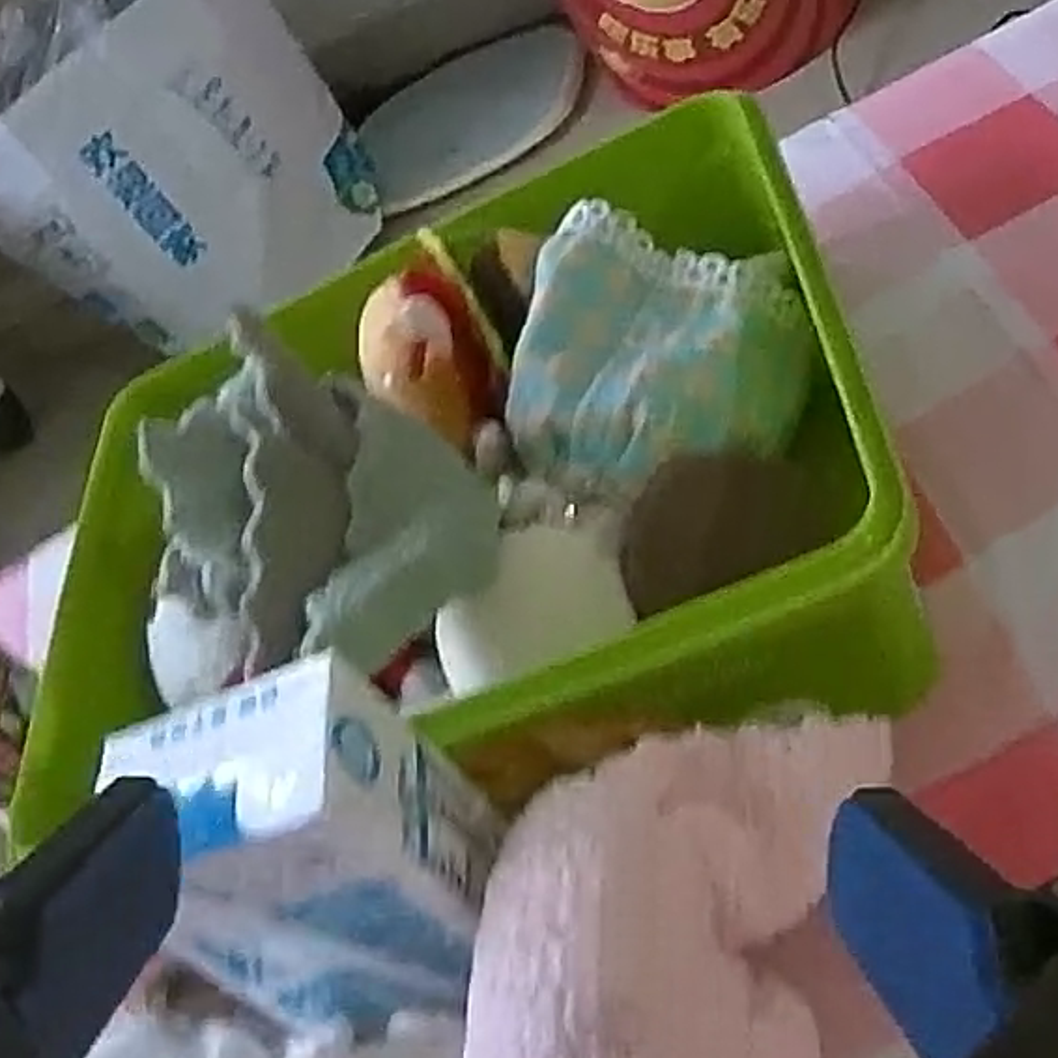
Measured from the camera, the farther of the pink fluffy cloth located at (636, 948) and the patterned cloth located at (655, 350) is the patterned cloth.
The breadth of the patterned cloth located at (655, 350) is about 7.9 centimeters.
